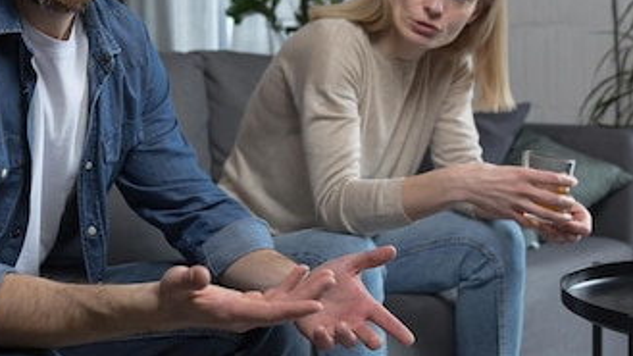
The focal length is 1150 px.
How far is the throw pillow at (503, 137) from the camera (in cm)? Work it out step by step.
Edge pixels: (530, 104), (485, 161)
True size ≈ 17.6 cm
Size in pixels = √((530 − 485)² + (161 − 104)²) = 73 px
Distance = focal length × true size / size in pixels = 1150 × 17.6 / 73 = 277.3 cm
